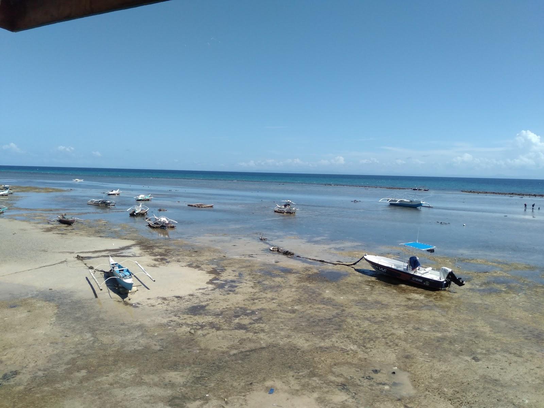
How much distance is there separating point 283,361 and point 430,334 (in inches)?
240

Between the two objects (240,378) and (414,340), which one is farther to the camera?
(414,340)

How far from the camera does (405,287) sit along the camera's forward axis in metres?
18.8

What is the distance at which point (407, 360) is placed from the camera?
11211 millimetres

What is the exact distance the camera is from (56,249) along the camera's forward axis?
23672 millimetres

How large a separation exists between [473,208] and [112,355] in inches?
2624

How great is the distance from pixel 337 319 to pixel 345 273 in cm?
693

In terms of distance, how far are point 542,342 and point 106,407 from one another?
1465 centimetres

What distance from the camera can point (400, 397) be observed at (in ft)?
30.7

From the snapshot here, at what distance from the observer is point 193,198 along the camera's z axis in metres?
68.5

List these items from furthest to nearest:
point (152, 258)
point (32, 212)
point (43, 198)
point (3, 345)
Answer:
1. point (43, 198)
2. point (32, 212)
3. point (152, 258)
4. point (3, 345)

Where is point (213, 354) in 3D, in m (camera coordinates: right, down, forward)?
(-1.90, 4.84, 11.11)

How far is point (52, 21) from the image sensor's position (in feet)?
19.1

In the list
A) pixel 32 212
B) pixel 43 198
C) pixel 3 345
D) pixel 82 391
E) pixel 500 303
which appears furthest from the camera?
pixel 43 198

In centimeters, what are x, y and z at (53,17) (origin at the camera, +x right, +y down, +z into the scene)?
(-365, -313, 579)

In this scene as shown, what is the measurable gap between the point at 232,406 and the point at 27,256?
759 inches

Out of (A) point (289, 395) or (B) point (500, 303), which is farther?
(B) point (500, 303)

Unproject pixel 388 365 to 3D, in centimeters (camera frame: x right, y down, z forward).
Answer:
(366, 508, 1089)

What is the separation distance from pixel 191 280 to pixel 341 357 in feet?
31.5

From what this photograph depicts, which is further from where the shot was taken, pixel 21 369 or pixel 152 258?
pixel 152 258

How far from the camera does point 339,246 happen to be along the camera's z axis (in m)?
28.5

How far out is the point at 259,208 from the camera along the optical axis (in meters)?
54.7

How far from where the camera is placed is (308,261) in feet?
76.8
